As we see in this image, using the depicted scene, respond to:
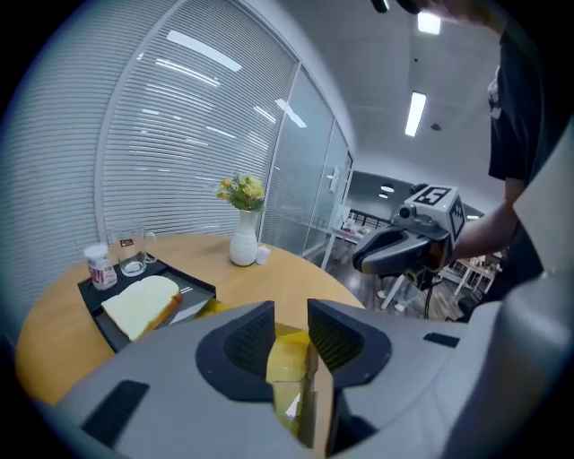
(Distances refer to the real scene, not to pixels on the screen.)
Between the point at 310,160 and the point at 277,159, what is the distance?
620 millimetres

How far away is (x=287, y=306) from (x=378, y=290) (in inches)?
76.22

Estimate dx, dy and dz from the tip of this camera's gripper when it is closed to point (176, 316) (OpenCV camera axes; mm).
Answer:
(-202, 94, 58)

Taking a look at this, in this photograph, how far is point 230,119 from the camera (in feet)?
2.173

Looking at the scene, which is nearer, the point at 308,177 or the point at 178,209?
the point at 178,209

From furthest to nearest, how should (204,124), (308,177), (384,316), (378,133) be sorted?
(378,133) → (308,177) → (204,124) → (384,316)

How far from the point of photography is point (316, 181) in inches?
72.46

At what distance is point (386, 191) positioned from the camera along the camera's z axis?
11.538ft

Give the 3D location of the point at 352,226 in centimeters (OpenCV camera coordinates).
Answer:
(77.0, -5.1, 153.9)

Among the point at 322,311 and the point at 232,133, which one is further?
the point at 232,133

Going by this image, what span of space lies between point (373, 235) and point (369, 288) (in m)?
1.964

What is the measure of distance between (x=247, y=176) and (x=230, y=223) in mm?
604

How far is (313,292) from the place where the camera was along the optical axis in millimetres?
412

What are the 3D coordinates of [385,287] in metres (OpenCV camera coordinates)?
(1.361, 0.807, 1.596)

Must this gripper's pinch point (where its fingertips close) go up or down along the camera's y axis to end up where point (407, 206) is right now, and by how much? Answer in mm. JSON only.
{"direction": "up", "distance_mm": 91}

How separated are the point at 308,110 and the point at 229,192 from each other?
4.818 ft

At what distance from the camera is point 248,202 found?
1.439 feet

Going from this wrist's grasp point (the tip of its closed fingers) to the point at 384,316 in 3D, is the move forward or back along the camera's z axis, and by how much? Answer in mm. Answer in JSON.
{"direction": "back", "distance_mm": 48}

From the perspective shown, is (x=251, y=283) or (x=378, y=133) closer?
(x=251, y=283)

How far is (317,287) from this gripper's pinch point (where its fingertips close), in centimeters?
37.6

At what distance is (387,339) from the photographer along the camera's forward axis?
4.2cm

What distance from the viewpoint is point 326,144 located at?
174.8 cm

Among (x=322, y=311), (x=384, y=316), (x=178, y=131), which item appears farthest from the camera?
(x=178, y=131)

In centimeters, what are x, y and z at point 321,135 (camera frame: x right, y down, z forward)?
(43.0, -126.2, 155.1)

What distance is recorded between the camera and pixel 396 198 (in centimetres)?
340.0

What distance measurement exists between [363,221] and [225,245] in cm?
376.8

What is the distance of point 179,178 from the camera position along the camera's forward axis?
581 millimetres
